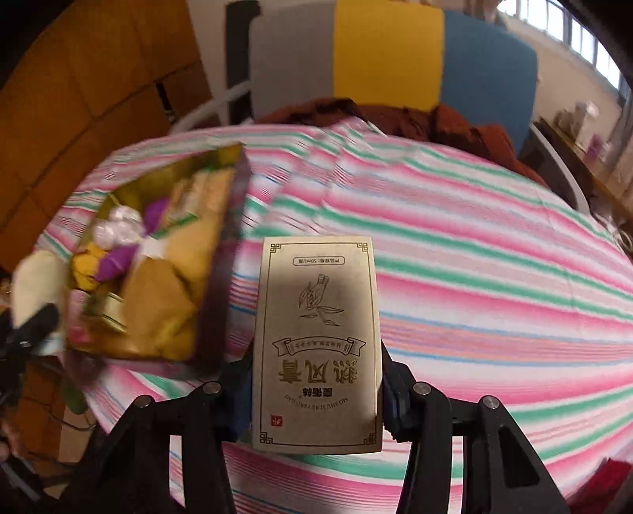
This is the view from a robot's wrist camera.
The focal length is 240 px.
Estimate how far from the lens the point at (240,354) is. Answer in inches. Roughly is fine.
8 in

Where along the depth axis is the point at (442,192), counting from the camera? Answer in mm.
293 mm

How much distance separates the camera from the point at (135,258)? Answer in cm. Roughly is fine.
24 cm

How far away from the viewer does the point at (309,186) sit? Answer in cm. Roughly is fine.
30 cm

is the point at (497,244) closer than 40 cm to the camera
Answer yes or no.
Yes

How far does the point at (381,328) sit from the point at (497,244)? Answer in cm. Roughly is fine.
20 cm

